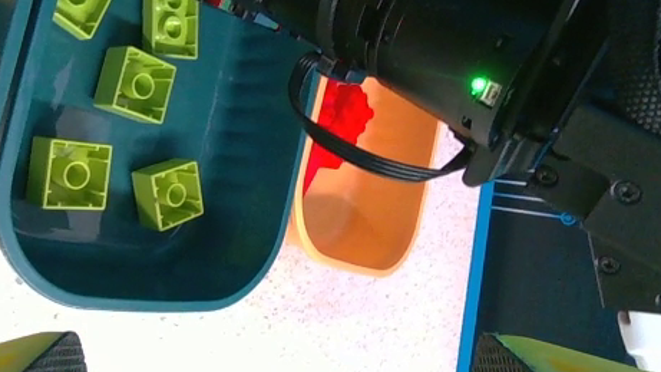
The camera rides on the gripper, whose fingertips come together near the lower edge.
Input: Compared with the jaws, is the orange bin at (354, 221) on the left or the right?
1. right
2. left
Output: 1
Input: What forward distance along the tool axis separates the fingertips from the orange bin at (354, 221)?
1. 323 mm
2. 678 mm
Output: 1
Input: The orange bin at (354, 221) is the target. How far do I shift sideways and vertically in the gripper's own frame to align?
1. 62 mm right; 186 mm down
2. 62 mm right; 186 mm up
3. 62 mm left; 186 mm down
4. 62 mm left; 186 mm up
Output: 1
